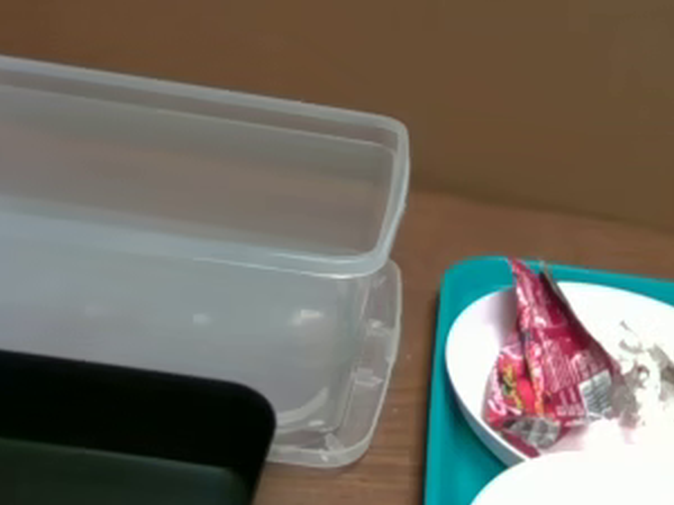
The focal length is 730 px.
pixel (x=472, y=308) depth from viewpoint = 40 centimeters.
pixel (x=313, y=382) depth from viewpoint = 33 centimeters.
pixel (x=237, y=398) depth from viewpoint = 30 centimeters.
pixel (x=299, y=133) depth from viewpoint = 44 centimeters.
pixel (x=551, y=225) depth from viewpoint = 57 centimeters.
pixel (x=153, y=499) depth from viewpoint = 30 centimeters.
